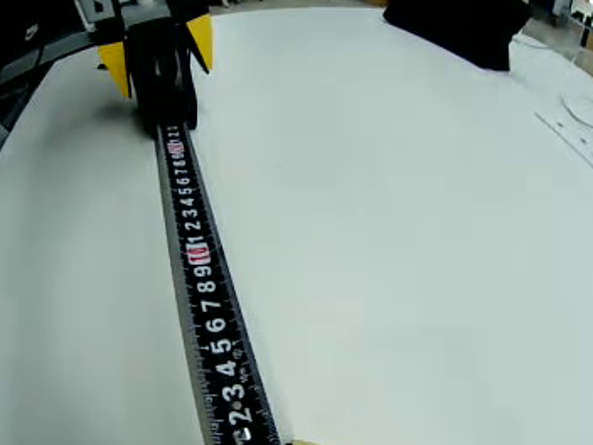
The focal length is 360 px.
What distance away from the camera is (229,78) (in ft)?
1.109

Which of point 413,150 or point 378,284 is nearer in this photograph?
point 378,284

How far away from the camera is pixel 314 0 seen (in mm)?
3699

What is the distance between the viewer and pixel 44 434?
106 mm

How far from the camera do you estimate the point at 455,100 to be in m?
0.337

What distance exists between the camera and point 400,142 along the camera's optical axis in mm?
264

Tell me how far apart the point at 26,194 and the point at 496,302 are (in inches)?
12.69

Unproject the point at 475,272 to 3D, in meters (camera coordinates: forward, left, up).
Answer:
(0.181, -0.101, -0.024)

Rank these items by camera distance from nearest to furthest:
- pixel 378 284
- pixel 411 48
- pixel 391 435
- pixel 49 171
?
1. pixel 391 435
2. pixel 378 284
3. pixel 49 171
4. pixel 411 48

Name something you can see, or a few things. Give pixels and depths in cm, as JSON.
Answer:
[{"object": "blade", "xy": [209, 314], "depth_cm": 14.3}]

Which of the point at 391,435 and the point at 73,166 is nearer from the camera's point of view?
the point at 391,435

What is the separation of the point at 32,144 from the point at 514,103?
1.725ft

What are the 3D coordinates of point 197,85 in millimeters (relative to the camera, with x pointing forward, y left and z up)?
(329, 92, 139)

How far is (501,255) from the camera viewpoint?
0.191 meters

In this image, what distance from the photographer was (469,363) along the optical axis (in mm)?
144

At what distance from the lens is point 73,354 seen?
5.32 inches

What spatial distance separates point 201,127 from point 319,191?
11.6cm

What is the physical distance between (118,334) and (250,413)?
75 millimetres
